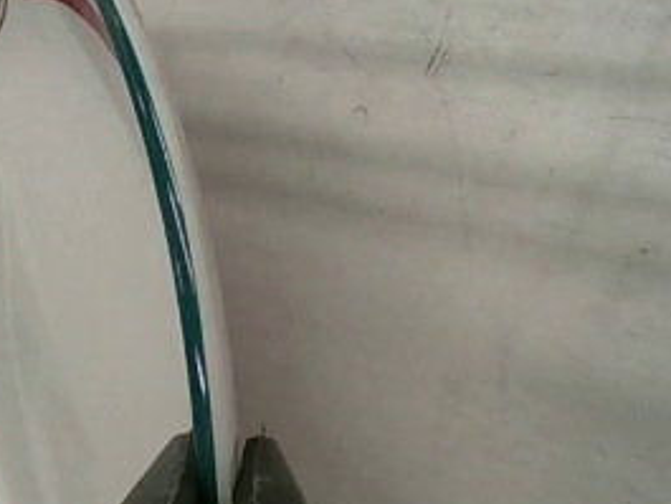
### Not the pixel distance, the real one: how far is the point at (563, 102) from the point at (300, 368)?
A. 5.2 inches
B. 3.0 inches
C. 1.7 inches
B.

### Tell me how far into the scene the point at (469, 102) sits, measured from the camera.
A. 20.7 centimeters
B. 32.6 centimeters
A.

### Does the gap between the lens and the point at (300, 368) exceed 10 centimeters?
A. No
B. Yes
B.

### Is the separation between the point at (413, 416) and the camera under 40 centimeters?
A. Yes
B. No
A.

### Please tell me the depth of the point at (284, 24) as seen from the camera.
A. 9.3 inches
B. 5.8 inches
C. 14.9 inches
A.

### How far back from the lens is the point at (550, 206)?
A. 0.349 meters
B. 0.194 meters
B.

